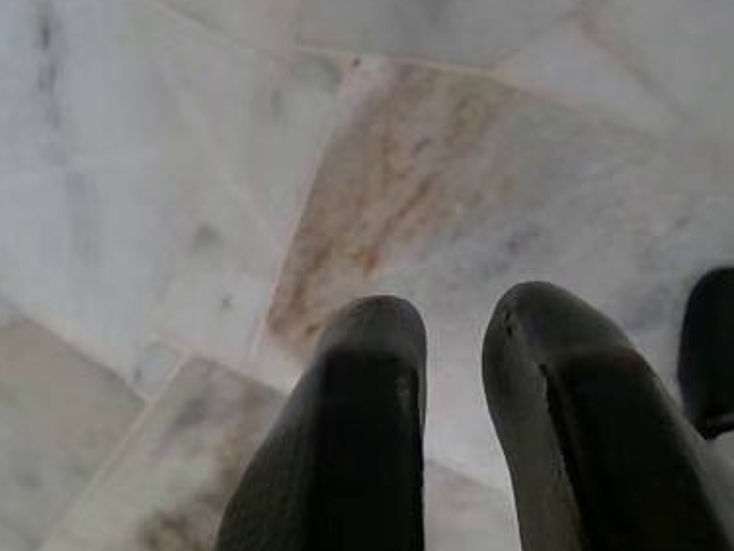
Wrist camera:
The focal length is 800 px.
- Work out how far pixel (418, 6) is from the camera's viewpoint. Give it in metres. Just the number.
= 0.690
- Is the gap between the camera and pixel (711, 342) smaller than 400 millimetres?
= no
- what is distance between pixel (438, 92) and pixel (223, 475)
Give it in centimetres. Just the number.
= 40.9
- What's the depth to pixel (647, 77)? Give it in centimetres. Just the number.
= 65.2
